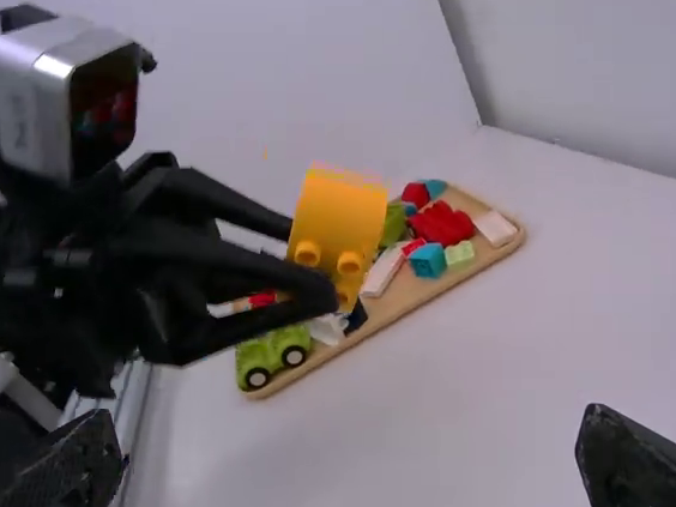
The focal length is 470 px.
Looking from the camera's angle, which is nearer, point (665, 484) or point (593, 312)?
point (665, 484)

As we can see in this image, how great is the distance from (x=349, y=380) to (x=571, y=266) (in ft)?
0.822

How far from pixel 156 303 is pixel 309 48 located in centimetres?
69.0

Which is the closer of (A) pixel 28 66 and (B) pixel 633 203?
(A) pixel 28 66

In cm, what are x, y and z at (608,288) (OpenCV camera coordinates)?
(24.5, 3.2, 41.9)

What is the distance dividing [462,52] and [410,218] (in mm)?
409

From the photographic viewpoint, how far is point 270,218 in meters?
0.191

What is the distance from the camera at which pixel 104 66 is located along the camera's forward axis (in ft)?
0.497

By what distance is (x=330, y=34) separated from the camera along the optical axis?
0.774m

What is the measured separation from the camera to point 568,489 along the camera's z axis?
11.71 inches

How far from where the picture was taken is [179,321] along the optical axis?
19.3cm

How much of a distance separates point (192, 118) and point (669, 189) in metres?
0.665

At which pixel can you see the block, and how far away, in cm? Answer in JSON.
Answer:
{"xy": [338, 224], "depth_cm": 17.2}

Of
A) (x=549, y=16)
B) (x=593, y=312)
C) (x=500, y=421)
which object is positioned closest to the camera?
(x=500, y=421)

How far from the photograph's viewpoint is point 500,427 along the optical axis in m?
0.357

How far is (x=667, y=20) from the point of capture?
1.465 ft

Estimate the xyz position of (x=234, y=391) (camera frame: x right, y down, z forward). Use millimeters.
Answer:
(-123, 164, 557)

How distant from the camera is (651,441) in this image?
0.073 m
